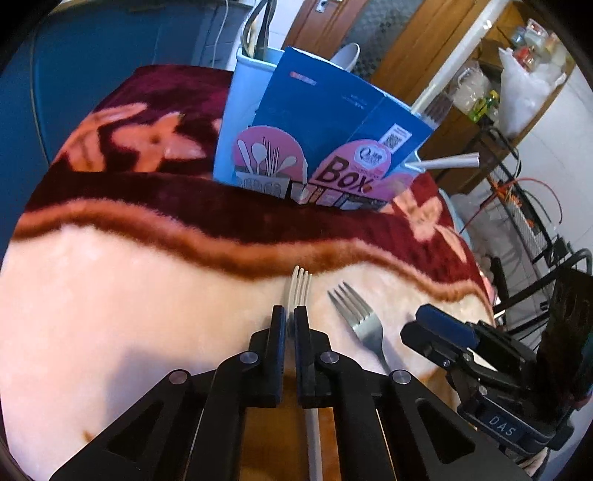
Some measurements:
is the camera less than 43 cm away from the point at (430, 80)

No.

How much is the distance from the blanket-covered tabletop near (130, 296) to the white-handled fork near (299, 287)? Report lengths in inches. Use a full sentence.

A string stretched from the blanket-covered tabletop near (130, 296) to the white-handled fork near (299, 287) would measure 4.2 in.

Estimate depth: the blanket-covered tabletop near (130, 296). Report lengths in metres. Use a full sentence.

In camera coordinates, the blanket-covered tabletop near (130, 296) has a depth of 0.107 m.

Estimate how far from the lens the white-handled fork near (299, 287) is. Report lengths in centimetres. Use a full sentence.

In this image, the depth of the white-handled fork near (299, 287) is roughly 14.9 cm.

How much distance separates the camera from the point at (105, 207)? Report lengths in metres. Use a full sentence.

The z-distance from the camera to the point at (105, 207) is 0.122 m.

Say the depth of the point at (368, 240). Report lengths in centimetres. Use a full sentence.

The z-distance from the camera to the point at (368, 240) is 20.1 cm.

